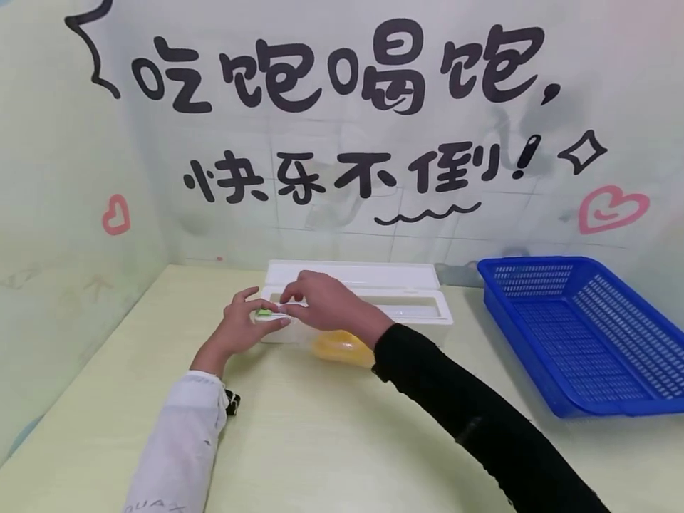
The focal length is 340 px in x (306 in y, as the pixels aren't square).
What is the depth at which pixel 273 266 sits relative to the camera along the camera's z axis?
674 millimetres

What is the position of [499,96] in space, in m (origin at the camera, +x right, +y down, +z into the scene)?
(0.238, -0.268, 0.514)

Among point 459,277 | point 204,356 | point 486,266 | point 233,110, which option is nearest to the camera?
point 204,356

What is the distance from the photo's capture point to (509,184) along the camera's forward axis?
2.025ft

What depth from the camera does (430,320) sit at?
0.603 m

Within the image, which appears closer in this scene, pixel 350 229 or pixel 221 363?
pixel 221 363

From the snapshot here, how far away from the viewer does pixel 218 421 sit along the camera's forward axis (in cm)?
45.2

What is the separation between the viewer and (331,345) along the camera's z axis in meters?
0.591

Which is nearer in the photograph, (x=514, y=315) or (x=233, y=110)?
(x=233, y=110)

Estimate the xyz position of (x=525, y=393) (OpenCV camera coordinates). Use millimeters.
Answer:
(300, 247, 560)

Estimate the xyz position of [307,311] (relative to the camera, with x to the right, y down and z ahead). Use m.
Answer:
(-0.049, 0.085, 0.476)

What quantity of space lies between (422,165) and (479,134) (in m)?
0.103

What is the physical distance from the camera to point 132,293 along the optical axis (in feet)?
2.229

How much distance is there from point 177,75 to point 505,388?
2.489 feet

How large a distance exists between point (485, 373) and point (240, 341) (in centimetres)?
42.1

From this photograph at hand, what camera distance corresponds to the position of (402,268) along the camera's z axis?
692 millimetres

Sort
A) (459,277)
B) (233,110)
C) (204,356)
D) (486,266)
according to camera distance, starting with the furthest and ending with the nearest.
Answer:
(459,277) > (486,266) > (233,110) > (204,356)

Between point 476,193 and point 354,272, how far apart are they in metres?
0.281

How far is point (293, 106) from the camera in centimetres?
53.6

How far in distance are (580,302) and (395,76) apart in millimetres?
621

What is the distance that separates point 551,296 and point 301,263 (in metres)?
0.555

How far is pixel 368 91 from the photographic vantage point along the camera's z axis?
20.50 inches

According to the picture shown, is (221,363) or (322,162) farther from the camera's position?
(322,162)
